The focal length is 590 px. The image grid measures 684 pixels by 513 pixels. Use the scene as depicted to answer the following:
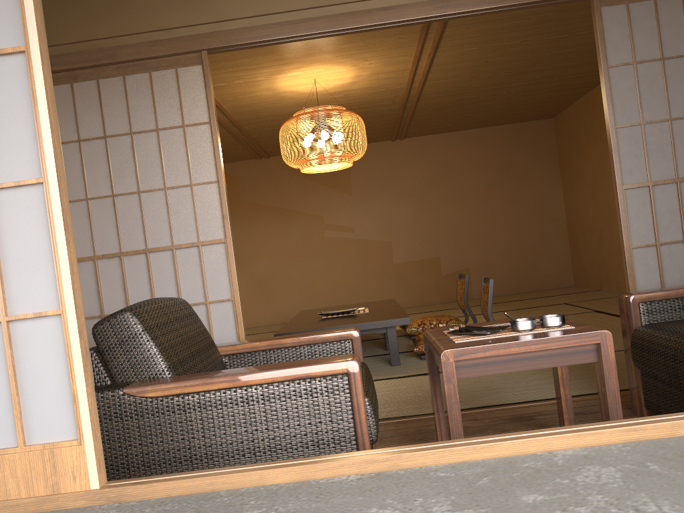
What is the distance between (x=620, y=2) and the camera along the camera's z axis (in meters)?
2.86

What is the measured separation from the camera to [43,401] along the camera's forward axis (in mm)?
2734

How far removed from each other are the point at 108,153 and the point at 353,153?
8.59 ft

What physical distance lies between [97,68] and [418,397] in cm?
242

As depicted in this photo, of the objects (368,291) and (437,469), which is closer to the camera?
(437,469)

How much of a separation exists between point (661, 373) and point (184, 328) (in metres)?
1.78

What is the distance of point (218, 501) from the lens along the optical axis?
119 cm

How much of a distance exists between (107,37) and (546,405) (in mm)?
2835

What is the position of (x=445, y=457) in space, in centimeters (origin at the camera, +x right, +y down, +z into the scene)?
(22, 40, 124)

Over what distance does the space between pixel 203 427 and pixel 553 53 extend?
5.16m

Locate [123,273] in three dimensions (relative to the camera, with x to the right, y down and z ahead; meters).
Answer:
(-1.09, 0.03, 2.95)

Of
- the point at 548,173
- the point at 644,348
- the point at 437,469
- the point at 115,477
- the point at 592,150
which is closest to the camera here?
the point at 437,469

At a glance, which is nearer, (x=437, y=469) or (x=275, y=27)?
(x=437, y=469)

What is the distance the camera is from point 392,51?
4951mm

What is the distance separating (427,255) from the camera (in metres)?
8.81

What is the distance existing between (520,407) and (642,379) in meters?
0.62

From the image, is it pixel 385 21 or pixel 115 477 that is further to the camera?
pixel 385 21

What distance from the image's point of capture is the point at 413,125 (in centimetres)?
798

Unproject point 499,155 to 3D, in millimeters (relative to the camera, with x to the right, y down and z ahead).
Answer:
(2326, -1661, 8756)

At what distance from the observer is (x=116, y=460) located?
1.78 m

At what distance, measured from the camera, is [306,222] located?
349 inches

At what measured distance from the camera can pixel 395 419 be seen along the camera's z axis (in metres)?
2.96

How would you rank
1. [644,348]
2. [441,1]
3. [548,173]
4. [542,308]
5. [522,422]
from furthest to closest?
1. [548,173]
2. [542,308]
3. [441,1]
4. [522,422]
5. [644,348]
